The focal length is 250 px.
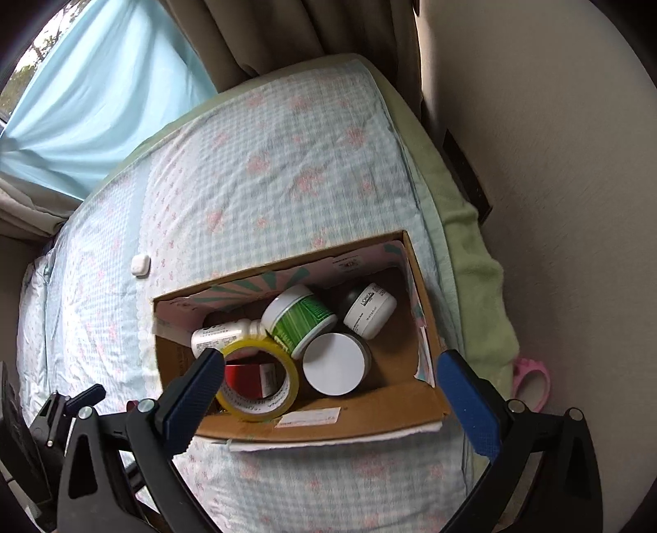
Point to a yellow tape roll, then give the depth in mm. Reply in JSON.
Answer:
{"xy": [262, 380], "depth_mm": 274}

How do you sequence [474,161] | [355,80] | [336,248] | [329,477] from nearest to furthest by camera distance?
[336,248]
[329,477]
[355,80]
[474,161]

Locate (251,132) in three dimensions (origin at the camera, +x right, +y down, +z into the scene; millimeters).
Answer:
(-149, -283, 407)

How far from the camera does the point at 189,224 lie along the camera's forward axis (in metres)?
0.395

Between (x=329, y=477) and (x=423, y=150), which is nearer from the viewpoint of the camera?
(x=329, y=477)

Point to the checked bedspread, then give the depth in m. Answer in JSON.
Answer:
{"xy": [267, 185], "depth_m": 0.367}

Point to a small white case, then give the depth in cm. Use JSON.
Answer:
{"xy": [140, 265], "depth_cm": 39.8}

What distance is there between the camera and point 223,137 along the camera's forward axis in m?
0.425

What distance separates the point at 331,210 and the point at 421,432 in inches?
12.20

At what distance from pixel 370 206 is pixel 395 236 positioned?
0.126 m

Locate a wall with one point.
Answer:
[554, 204]

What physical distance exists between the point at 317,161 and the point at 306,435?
1.176 feet

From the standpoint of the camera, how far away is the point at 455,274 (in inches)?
11.06

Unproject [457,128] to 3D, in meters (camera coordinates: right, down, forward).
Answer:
(0.307, -0.360, 0.461)

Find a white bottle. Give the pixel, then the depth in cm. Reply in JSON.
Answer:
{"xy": [221, 333], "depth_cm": 28.2}

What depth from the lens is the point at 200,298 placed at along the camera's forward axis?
27.1 cm

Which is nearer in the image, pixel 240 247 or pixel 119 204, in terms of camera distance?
pixel 240 247

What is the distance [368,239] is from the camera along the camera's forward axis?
0.212 m

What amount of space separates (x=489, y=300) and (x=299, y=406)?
26.8cm

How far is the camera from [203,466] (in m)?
0.300

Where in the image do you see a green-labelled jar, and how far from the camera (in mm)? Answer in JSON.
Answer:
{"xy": [300, 318], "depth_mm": 251}

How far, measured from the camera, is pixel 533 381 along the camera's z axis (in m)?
0.302

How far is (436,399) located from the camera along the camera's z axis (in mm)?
190
